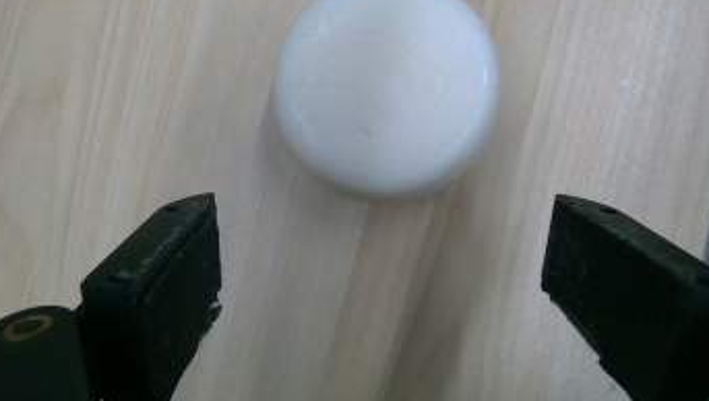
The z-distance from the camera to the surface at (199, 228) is 3.3in.
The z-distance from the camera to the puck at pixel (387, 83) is 4.8in.
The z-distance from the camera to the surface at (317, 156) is 4.9in.
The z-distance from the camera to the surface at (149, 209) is 6.6in.
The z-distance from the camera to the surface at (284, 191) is 6.3in.
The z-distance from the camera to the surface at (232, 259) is 6.4in.
